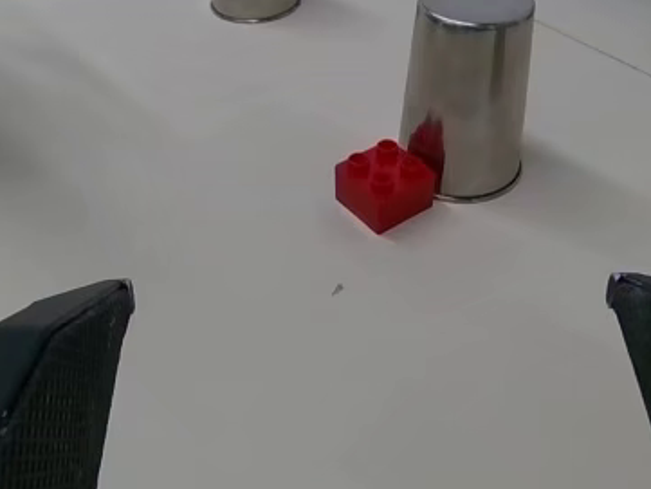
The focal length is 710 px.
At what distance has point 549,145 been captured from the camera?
0.341 meters

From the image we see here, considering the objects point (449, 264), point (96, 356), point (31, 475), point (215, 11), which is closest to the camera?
point (31, 475)

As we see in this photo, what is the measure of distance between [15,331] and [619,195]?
291 millimetres

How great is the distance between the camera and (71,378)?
0.078 m

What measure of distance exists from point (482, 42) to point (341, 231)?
95mm

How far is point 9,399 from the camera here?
65 mm

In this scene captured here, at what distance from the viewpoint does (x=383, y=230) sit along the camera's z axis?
299 mm

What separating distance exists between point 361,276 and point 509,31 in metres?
0.109

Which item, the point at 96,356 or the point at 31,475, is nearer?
the point at 31,475

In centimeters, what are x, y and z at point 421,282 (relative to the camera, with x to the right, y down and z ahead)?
(3.7, 1.5, 28.3)

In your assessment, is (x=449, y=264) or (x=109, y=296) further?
(x=449, y=264)

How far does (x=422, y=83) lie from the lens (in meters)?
0.295

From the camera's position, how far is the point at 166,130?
359 millimetres

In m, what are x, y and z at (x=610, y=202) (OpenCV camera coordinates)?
(0.123, -0.018, 0.312)

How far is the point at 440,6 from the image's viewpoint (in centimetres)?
27.9

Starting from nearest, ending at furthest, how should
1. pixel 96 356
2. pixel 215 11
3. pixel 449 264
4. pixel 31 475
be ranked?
pixel 31 475, pixel 96 356, pixel 449 264, pixel 215 11

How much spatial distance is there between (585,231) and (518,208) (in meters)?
0.029

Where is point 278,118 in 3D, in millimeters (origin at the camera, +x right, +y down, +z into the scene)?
(-25, -65, 365)

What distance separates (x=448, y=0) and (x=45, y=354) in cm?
24.7

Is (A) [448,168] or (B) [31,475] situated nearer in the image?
(B) [31,475]

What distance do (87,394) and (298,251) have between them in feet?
0.696

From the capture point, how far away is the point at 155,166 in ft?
1.105

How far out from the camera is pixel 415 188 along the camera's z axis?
295 millimetres
